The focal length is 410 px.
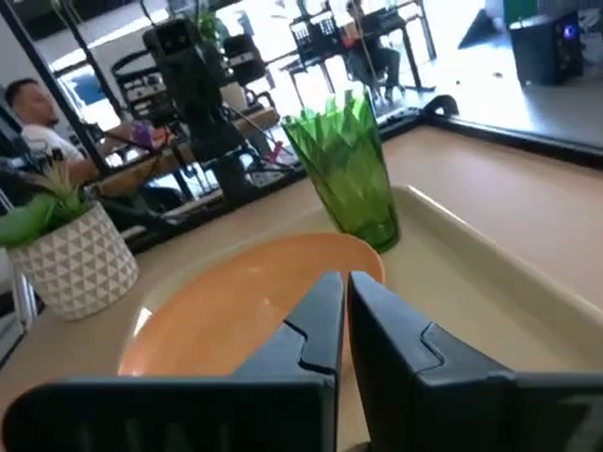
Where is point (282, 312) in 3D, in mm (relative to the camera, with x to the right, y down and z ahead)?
(-19, 85, 405)

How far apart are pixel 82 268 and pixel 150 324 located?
0.21 m

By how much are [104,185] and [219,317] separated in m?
1.51

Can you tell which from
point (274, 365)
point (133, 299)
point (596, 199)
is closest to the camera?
point (274, 365)

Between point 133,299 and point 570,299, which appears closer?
point 570,299

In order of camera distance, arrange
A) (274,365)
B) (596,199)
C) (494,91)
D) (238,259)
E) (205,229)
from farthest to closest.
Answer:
(494,91) > (205,229) > (238,259) > (596,199) > (274,365)

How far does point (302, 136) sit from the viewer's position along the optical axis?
0.38 meters

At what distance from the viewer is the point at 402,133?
2.519 ft

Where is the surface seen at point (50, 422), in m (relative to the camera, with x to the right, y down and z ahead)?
(-0.021, 0.016, 0.034)

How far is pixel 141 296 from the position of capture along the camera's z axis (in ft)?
1.88

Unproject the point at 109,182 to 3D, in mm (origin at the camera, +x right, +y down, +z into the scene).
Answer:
(-802, -182, 1726)

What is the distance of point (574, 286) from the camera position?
0.969 feet

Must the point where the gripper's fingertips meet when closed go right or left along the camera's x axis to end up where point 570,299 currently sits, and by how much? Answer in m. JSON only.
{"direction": "right", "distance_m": 0.160}

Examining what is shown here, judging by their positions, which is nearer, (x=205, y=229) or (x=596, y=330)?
(x=596, y=330)

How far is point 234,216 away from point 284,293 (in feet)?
1.06

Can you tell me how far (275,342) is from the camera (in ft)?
0.22

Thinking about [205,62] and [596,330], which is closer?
[596,330]

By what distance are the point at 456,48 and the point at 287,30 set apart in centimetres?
218.7

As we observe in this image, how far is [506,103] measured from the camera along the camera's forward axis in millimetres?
3502

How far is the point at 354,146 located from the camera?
38.0 centimetres

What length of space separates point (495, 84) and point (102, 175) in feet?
12.78

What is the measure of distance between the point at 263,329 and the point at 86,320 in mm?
322

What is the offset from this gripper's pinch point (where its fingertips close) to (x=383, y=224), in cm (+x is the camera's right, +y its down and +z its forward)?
(7.1, -2.0, 30.7)

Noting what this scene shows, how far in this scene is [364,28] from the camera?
15.608ft

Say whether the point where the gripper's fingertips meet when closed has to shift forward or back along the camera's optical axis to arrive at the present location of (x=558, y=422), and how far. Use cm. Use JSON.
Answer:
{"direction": "back", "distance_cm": 7.4}

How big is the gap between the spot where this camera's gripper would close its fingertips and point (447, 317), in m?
0.23

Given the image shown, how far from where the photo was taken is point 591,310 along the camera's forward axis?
0.24m
